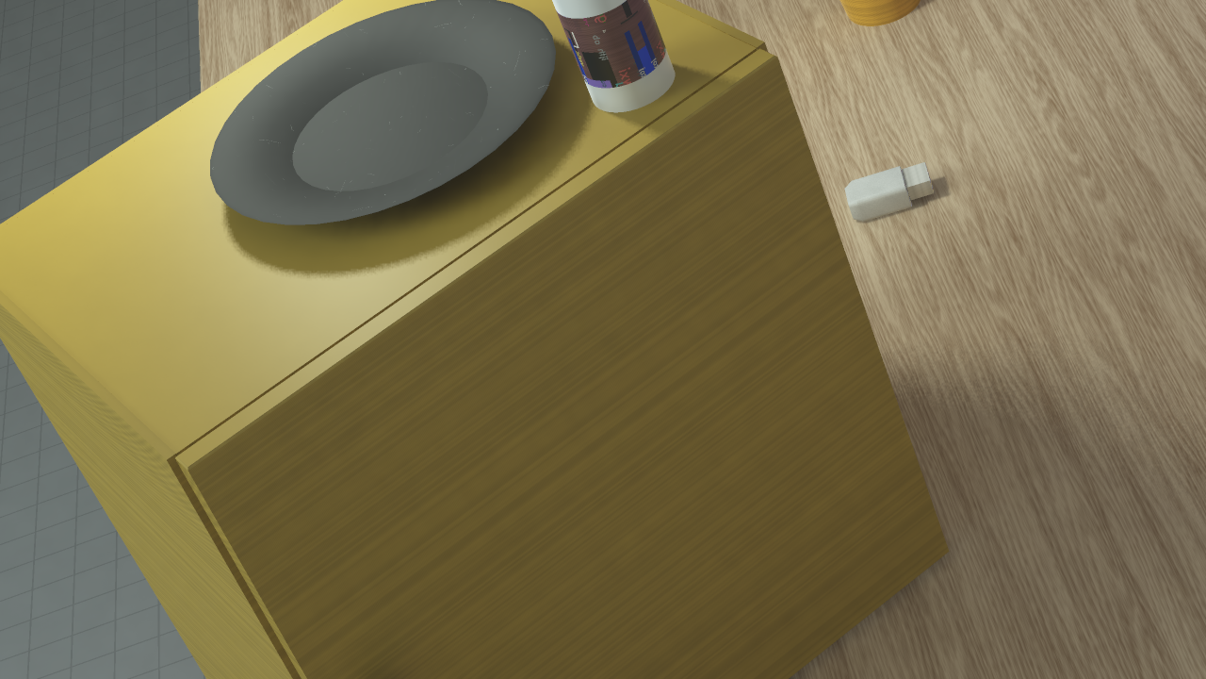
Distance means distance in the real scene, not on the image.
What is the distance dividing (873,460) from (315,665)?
0.340 m

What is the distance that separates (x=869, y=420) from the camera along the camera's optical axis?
1.431 m

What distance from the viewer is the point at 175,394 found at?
124.9 centimetres

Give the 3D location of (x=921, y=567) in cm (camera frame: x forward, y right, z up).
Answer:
(149.8, 17.9, -12.7)

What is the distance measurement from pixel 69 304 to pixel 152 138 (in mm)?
139

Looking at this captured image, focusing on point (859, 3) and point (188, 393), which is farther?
point (859, 3)

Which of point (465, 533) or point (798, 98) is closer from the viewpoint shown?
point (465, 533)

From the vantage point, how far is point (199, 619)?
4.794ft

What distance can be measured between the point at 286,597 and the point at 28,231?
0.279 metres

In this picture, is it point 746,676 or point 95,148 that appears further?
point 95,148

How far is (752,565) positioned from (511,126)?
0.927 ft

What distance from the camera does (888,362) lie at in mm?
1654

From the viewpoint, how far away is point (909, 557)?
1489 millimetres

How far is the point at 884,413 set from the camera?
4.711ft

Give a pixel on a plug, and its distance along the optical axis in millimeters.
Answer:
[888, 191], 1758 millimeters

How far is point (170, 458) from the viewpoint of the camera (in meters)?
1.211

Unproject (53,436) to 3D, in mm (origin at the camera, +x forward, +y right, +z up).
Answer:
(3091, -636, -112)

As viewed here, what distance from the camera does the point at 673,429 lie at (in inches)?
53.36
